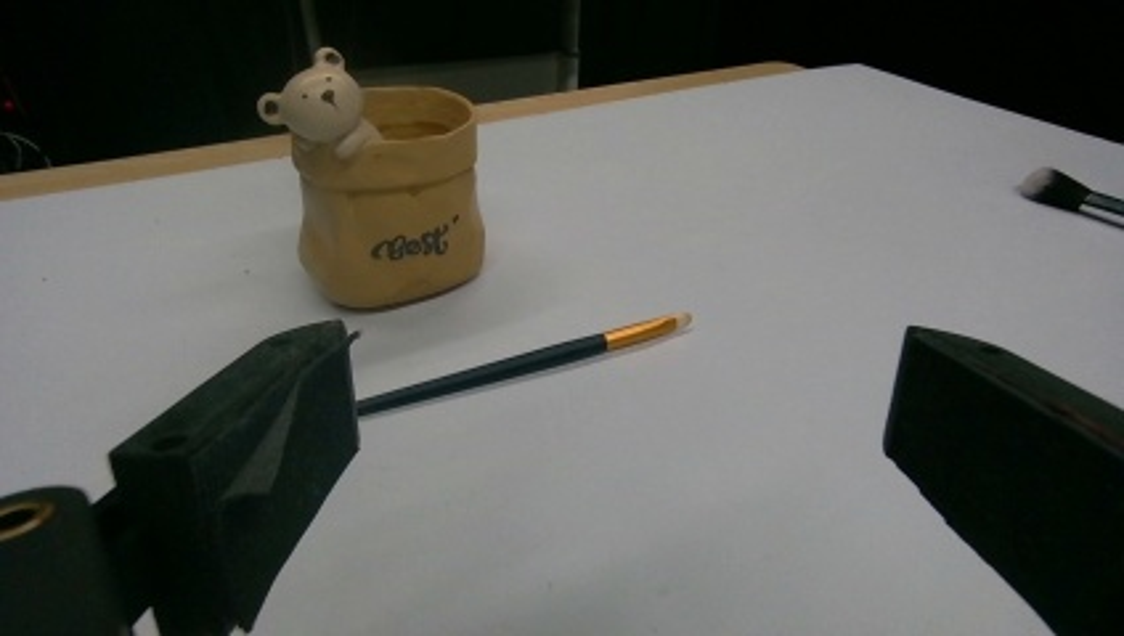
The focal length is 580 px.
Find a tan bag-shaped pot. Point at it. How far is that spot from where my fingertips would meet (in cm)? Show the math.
Where the fingertips would meet: pixel (611, 356), depth ≈ 11.4 cm
Tan bag-shaped pot: pixel (388, 197), depth ≈ 31.0 cm
Forward = object depth - fingertip depth = 31.0 - 11.4 = 19.6 cm
Right of the fingertips ≈ -10.3 cm
Down from the fingertips ≈ -7.3 cm
Distance = √(forward² + right² + down²) = √(19.6² + (-10.3)² + (-7.3)²) = 23.3 cm
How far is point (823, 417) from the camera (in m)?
0.293
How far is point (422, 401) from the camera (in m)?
0.297
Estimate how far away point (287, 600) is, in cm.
20.6
